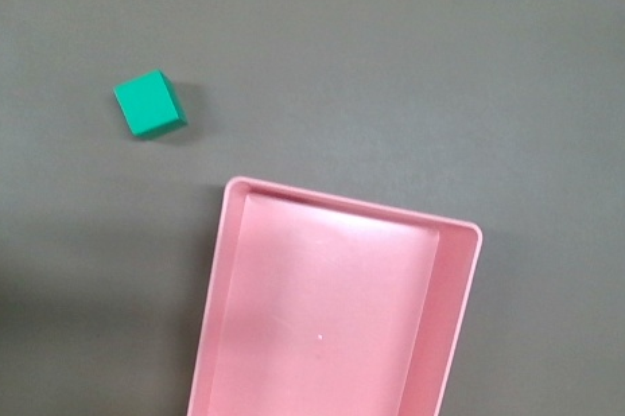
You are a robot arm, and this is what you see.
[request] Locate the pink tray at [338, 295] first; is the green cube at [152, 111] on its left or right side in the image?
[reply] left
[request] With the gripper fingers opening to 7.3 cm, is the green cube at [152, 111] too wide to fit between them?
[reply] no
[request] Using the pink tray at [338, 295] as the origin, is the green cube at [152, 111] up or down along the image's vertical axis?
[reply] up
